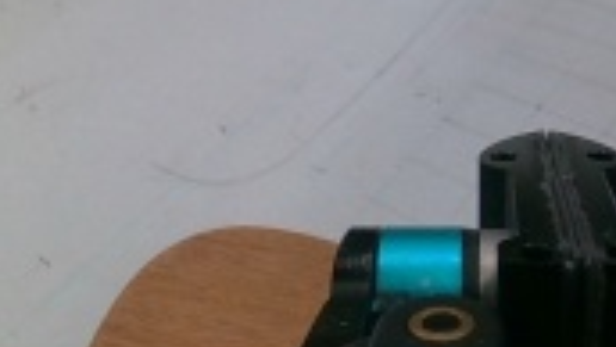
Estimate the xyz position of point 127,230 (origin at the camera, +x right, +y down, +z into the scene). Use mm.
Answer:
(-51, 17, 244)

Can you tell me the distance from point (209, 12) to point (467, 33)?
0.10 metres

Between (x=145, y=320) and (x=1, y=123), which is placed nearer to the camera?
(x=145, y=320)

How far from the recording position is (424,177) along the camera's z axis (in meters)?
0.23

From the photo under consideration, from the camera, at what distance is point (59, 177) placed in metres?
0.27

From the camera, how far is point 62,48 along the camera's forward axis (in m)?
0.31

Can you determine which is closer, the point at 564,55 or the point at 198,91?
the point at 564,55

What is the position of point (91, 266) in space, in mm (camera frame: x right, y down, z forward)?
(-59, 26, 237)

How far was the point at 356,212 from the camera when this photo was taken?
0.755ft

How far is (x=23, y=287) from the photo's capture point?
23.7 cm

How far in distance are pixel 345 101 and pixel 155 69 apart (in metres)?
0.07

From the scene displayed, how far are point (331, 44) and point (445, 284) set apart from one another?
22.0cm

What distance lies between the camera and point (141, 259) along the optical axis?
235 millimetres

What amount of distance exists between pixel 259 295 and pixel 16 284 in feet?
0.24

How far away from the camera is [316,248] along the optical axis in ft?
0.70

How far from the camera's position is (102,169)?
26.4cm

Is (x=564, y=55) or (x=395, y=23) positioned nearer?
(x=564, y=55)

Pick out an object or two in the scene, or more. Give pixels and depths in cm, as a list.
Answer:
- spatula blade [191, 334]: 20.4 cm
